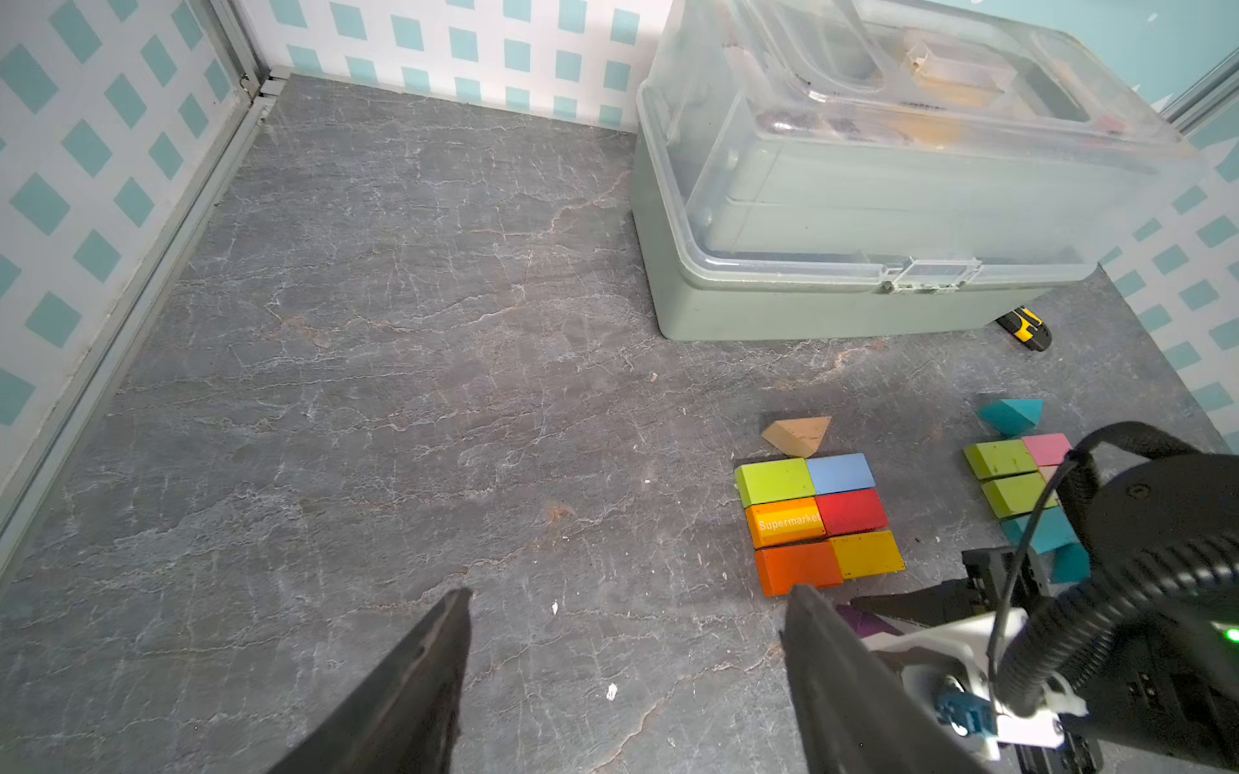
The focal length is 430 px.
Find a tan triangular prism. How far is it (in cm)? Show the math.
Position in the image: (794, 436)
Endpoints: (767, 441), (823, 435)
Span in the image = sqrt((823 - 767)**2 + (441 - 435)**2) = 56 px
Actual span ~ 4.6 cm
Depth = focal length * actual span / span in the image = 430 * 4.6 / 56 = 35.3 cm
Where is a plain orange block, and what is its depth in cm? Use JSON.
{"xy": [806, 562], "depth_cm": 33.0}
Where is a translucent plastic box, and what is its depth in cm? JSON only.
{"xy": [910, 146], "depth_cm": 27.3}
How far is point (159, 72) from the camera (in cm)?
40.6
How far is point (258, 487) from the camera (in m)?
0.29
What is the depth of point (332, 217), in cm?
40.3
